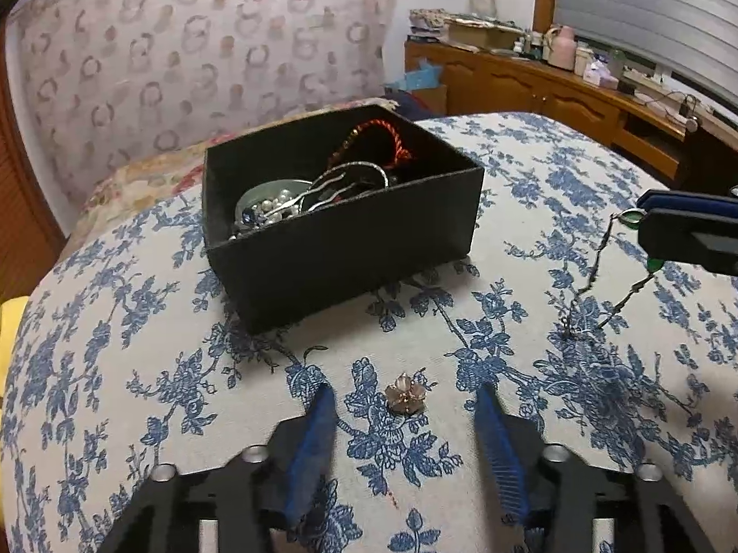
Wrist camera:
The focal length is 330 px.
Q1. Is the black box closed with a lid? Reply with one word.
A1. No

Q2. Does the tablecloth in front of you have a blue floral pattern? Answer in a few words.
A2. Yes, blue flowers on white.

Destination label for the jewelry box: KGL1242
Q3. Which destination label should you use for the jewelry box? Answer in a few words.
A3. KGL1242

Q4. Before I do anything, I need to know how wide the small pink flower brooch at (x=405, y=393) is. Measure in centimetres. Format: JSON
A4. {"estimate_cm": 1.5}

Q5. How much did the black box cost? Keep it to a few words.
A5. Can't tell from the photo.

